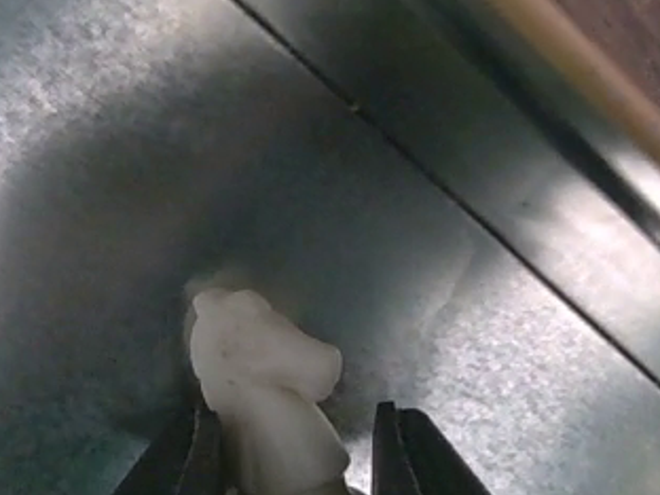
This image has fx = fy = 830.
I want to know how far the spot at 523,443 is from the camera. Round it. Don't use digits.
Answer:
eleven centimetres
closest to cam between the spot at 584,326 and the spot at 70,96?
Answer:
the spot at 70,96
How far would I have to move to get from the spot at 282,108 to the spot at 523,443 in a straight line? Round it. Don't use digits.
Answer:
five centimetres
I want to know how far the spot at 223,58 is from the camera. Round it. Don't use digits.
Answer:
ten centimetres
